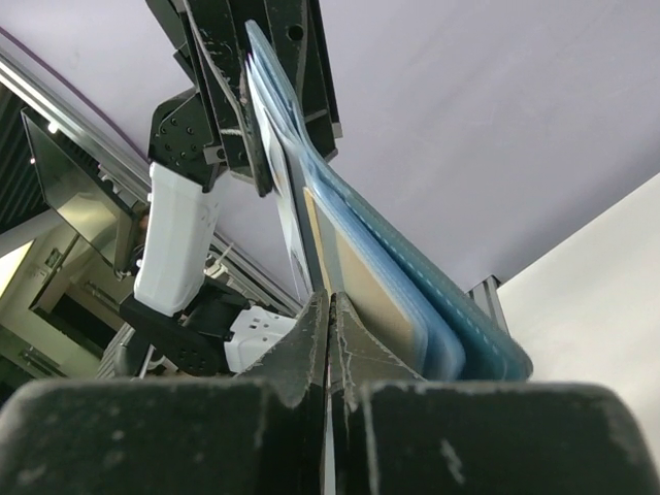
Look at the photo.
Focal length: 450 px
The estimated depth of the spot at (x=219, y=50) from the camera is 21.9 cm.
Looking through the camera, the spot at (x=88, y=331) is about 487.9 cm away.
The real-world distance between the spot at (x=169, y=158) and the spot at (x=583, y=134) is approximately 55.4 cm.
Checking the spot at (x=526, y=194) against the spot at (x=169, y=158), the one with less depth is the spot at (x=169, y=158).
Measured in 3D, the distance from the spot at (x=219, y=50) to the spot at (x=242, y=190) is 52.9 cm.
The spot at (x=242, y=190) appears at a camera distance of 74.0 cm.
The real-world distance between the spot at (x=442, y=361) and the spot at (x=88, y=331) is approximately 553.6 cm.
